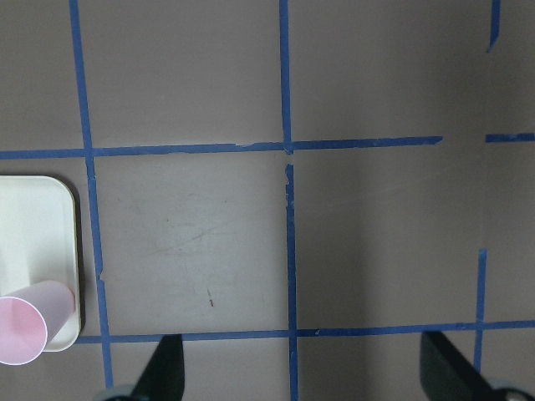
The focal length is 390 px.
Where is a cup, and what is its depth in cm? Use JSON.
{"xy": [22, 323], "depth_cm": 46.3}
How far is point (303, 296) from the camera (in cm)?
49.8
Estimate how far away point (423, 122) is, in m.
0.467
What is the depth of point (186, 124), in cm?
46.7
